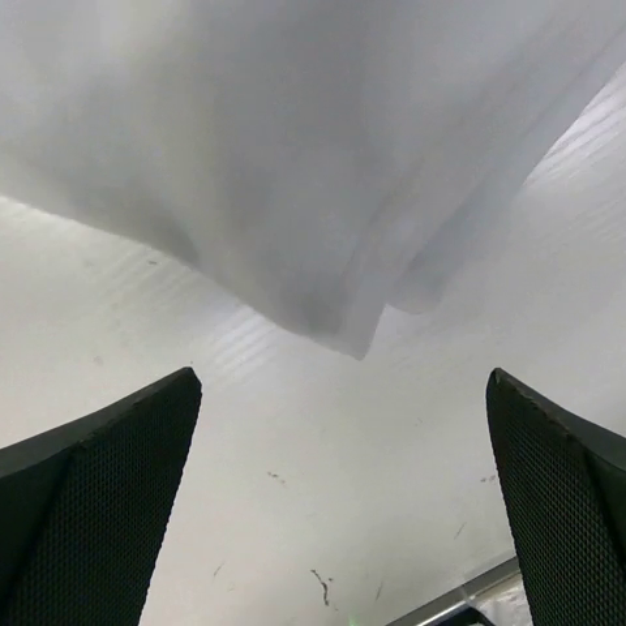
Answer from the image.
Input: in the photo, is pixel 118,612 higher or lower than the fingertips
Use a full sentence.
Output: In the photo, pixel 118,612 appears lower than the fingertips.
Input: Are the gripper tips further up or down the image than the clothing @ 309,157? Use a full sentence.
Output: In the image, the gripper tips appear further down.
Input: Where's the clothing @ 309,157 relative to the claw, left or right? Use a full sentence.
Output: To line up with the clothing @ 309,157, the gripper must shift left.
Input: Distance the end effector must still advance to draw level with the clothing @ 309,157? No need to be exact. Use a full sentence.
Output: The approach-axis offset between the TCP and the clothing @ 309,157 is 7 cm.
